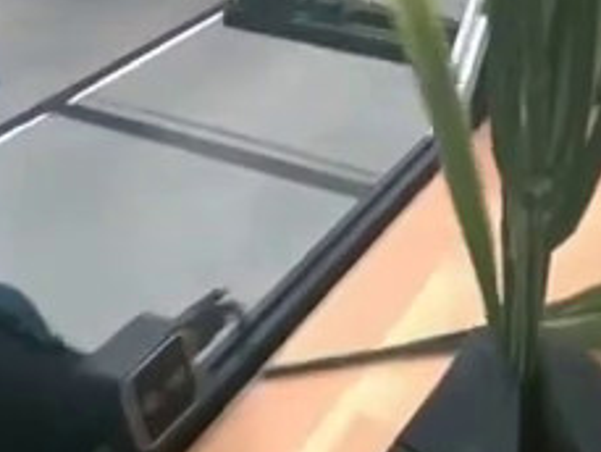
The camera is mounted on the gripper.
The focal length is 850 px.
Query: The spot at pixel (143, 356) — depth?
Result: Depth: 15.0in.
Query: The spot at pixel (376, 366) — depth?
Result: Depth: 17.4in.
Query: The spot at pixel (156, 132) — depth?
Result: Depth: 92.0in.
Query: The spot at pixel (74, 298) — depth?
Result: Depth: 70.8in.
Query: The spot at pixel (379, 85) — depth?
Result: Depth: 98.6in.
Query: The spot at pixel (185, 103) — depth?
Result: Depth: 97.3in.
